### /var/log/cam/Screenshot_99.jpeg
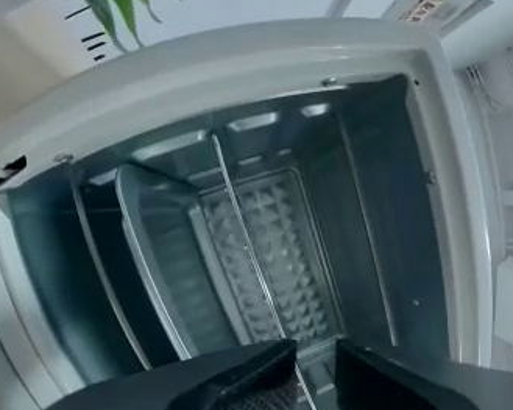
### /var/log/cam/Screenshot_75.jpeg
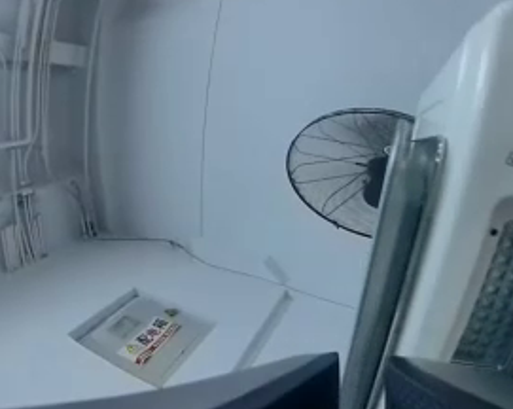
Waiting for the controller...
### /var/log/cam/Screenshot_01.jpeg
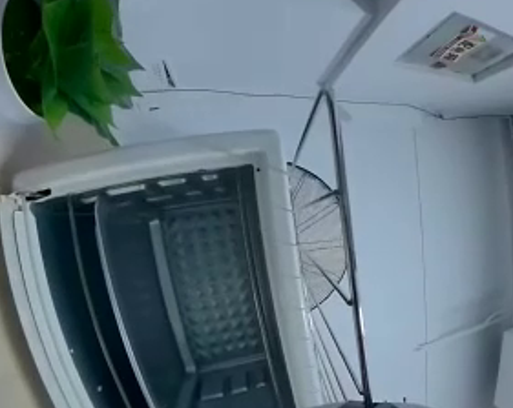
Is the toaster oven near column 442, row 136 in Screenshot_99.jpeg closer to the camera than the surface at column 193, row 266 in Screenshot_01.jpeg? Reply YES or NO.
YES
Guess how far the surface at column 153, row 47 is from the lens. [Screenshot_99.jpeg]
0.086 m
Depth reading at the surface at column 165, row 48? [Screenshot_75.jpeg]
1.733 m
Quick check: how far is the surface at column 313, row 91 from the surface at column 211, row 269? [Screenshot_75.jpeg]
1.215 m
